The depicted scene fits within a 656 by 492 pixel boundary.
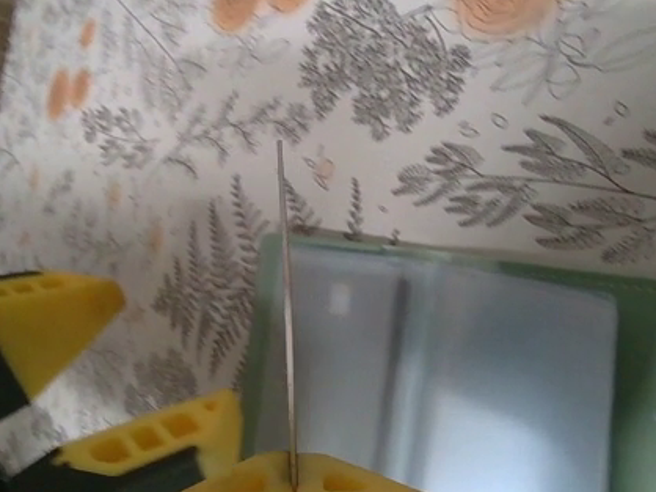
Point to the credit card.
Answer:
(286,297)

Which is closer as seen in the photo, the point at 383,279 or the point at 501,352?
the point at 501,352

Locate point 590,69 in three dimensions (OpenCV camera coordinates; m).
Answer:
(0.071, -0.048, 0.170)

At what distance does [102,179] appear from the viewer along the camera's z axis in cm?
37.1

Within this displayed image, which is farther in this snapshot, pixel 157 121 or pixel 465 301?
pixel 157 121

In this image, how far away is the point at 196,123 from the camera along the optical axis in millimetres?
305

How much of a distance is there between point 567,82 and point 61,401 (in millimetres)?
345

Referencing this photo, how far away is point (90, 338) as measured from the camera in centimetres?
27.2

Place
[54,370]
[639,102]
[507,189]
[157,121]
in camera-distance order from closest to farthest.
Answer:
1. [639,102]
2. [507,189]
3. [54,370]
4. [157,121]

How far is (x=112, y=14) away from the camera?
15.39 inches

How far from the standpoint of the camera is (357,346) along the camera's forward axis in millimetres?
209

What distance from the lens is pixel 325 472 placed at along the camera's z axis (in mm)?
83

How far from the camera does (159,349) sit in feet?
1.001

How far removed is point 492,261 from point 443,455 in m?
0.059

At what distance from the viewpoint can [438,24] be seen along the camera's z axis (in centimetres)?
20.7

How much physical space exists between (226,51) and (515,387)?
0.676 ft

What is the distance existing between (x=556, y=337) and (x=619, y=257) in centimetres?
2.6

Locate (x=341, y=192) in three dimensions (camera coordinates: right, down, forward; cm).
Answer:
(0.5, -2.0, 23.0)
